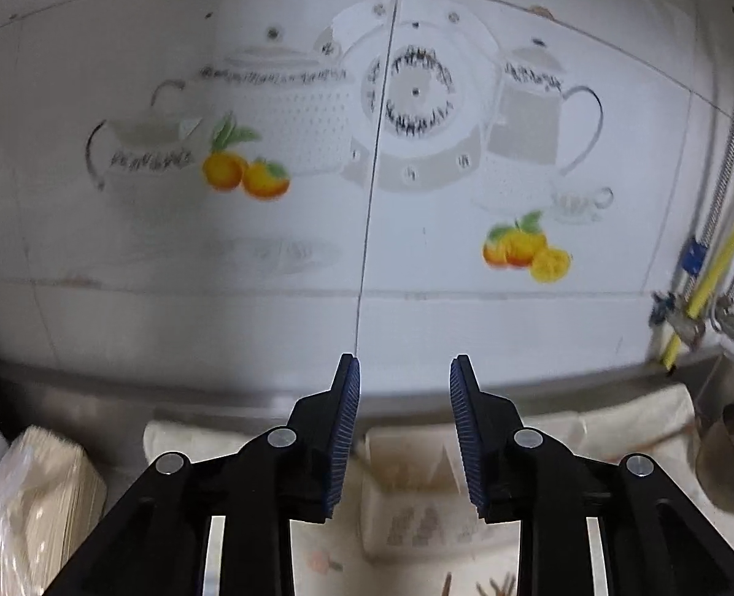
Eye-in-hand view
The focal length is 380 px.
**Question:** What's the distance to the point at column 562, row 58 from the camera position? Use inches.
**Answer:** 9

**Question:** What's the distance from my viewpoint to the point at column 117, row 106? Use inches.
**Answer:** 8

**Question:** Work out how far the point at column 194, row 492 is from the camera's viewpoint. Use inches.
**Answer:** 3

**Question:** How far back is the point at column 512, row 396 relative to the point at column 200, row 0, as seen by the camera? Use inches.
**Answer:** 8

